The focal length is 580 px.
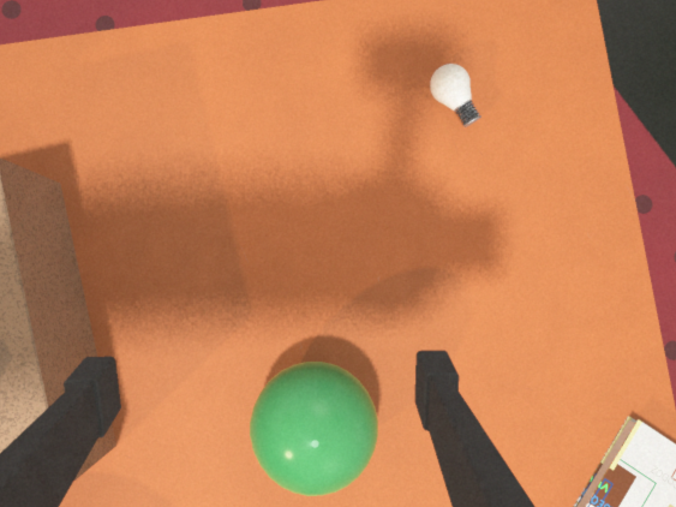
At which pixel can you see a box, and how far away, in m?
[6, 310], 0.261 m

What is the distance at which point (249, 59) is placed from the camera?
13.67 inches

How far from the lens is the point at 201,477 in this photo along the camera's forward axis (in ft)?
1.089

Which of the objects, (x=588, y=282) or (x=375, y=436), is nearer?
(x=375, y=436)

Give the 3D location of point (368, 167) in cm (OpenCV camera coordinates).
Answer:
(1.8, -5.2, 34.7)

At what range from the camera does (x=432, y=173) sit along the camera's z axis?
1.146 ft

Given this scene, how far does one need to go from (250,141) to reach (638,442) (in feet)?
0.931

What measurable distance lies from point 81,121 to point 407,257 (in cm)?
21.0

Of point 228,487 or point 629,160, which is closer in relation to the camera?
point 228,487

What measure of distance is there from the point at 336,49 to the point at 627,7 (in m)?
0.913

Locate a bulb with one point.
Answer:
[454, 91]

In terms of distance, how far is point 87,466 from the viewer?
0.938 ft

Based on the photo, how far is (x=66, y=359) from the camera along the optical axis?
0.291m

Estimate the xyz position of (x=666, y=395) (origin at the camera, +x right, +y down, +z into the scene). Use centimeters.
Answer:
(19.5, 8.4, 34.9)

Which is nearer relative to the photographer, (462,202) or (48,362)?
(48,362)

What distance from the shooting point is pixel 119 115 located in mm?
341

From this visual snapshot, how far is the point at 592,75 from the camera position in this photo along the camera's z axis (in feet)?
1.175

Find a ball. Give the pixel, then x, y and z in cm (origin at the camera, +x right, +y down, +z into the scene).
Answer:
(313,428), at (-1.1, 8.2, 27.2)

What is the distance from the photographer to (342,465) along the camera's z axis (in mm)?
276

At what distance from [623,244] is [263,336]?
22.3 centimetres
